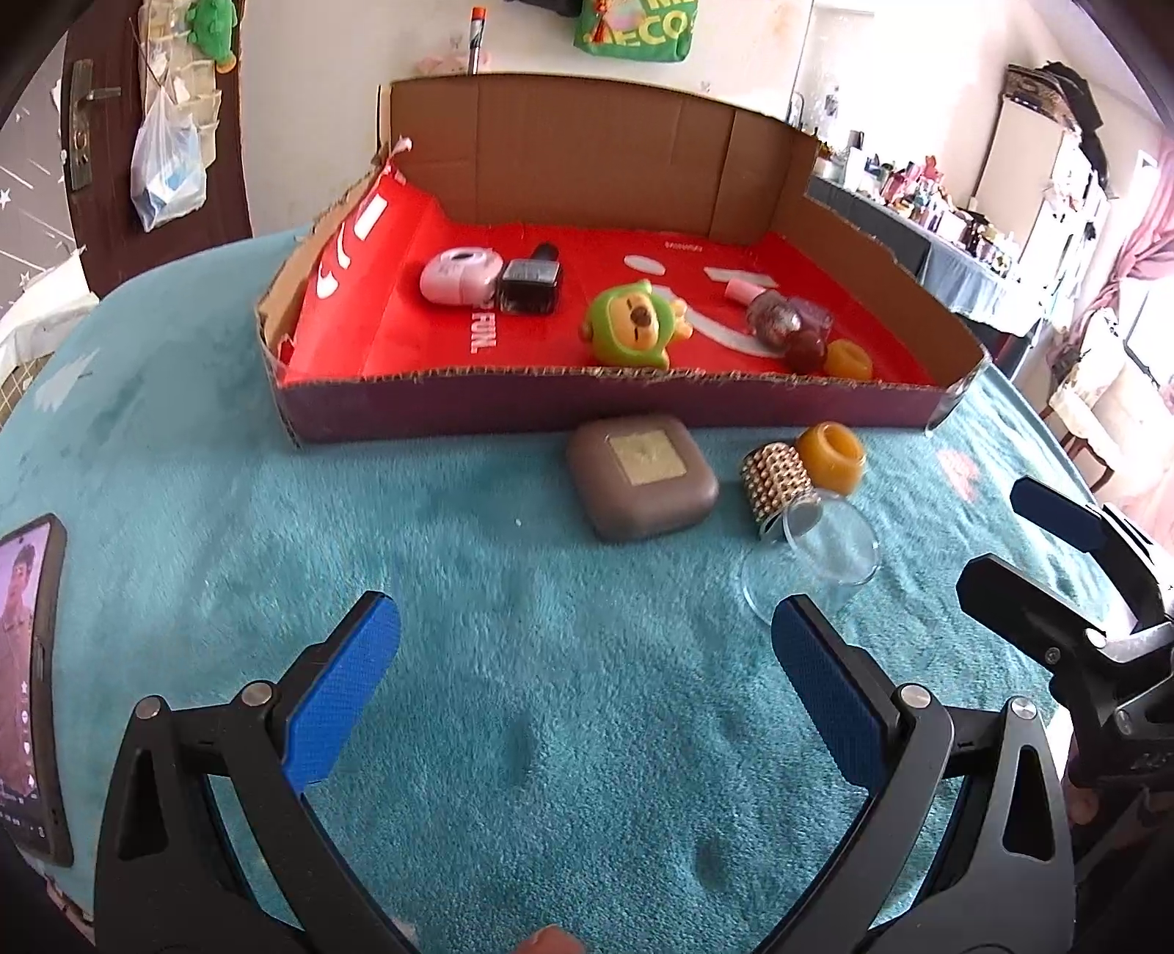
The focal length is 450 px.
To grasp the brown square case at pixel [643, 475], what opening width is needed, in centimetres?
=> 4.8 cm
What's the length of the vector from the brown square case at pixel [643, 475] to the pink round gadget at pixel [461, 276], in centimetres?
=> 15.5 cm
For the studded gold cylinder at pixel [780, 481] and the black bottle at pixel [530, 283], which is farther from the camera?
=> the black bottle
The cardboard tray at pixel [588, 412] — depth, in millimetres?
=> 172 mm
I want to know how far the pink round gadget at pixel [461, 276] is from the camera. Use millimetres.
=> 225 mm
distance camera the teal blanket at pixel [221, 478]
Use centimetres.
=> 14.6 cm
